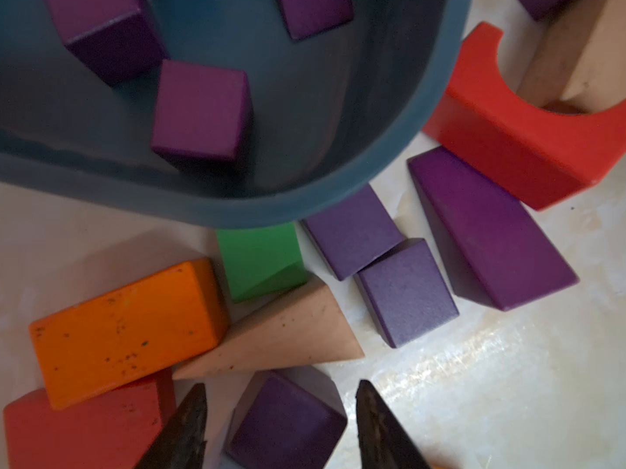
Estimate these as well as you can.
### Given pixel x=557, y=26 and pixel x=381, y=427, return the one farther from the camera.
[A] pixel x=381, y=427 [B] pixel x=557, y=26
[B]

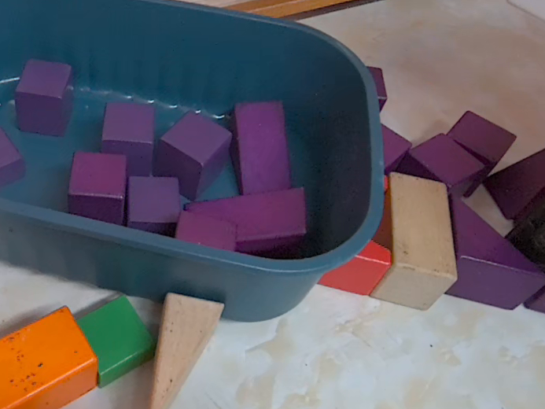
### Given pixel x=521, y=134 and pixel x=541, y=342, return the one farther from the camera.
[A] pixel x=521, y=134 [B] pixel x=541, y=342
[A]

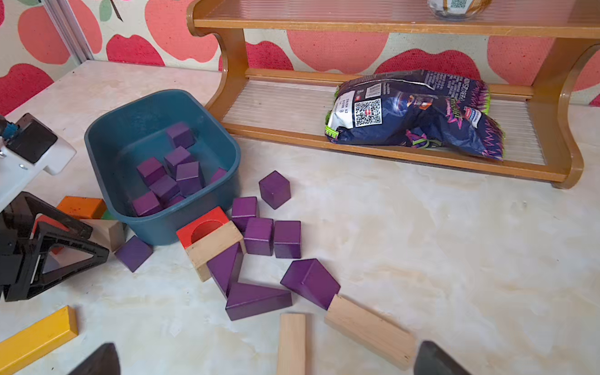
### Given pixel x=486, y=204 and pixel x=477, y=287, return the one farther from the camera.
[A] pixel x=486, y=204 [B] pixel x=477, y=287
[A]

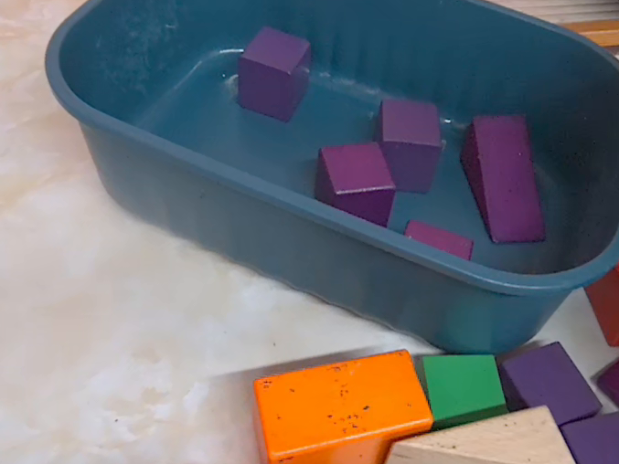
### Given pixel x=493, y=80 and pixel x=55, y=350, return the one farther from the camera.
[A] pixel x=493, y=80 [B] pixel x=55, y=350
[A]

